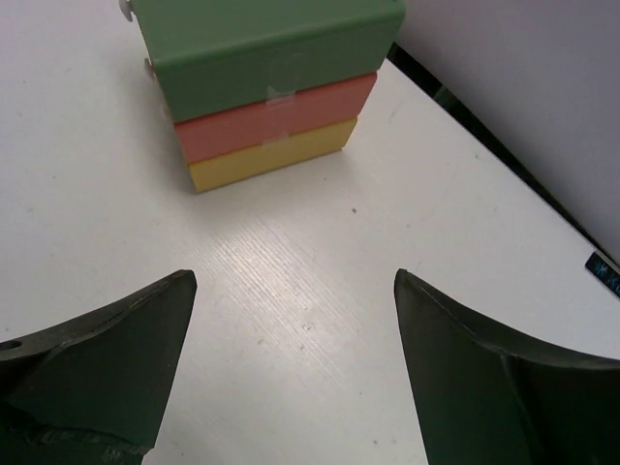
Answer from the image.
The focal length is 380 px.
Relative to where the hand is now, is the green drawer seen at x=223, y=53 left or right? Left, no doubt.
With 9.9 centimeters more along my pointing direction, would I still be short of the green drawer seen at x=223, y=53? Yep
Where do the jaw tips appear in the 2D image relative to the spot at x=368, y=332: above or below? In the 2D image, the jaw tips are above the spot at x=368, y=332.
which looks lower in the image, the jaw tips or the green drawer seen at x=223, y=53 In the image, the jaw tips appear lower than the green drawer seen at x=223, y=53.
